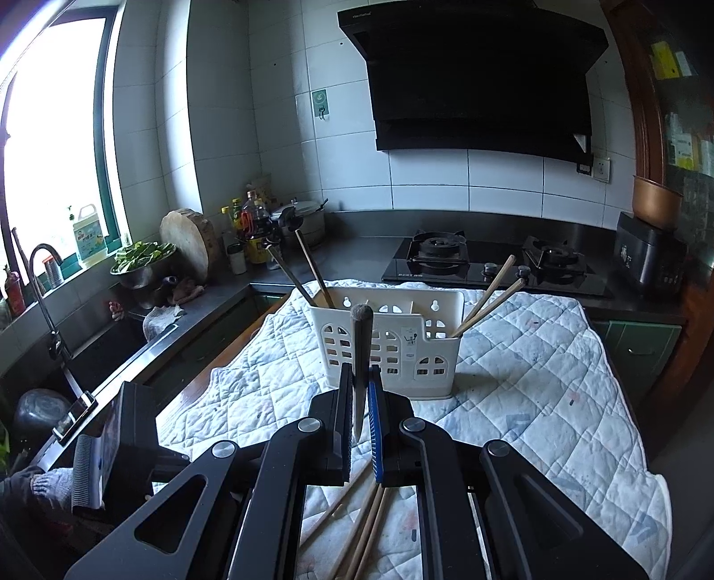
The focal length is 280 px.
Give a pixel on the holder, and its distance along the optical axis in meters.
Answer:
(388,344), 0.331 meters

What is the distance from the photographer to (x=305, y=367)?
1.491 feet

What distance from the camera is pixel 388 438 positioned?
8.0 centimetres

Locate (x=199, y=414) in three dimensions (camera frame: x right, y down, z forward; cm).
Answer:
(-24.9, 17.7, 36.3)

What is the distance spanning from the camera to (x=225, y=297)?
0.80m

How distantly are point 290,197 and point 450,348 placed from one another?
3.880ft

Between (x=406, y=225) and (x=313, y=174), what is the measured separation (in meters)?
0.49

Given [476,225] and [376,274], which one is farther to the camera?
[476,225]

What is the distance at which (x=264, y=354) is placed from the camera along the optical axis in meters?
0.50

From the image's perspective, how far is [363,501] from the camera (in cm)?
24.2

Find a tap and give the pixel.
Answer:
[34,285]

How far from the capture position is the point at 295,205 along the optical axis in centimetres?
107.8

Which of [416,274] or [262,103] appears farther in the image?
[262,103]

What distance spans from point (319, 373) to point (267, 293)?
512mm

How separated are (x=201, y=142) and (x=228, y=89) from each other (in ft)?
1.10

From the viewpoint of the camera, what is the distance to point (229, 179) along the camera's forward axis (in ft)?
3.38

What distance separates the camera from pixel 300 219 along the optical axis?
1034 millimetres

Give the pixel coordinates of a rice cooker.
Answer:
(646,263)

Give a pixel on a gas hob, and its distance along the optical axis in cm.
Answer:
[491,263], 73.7 cm

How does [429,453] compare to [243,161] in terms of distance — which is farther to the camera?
[243,161]

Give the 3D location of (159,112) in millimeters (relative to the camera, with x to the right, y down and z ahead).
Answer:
(-870, -854, 755)
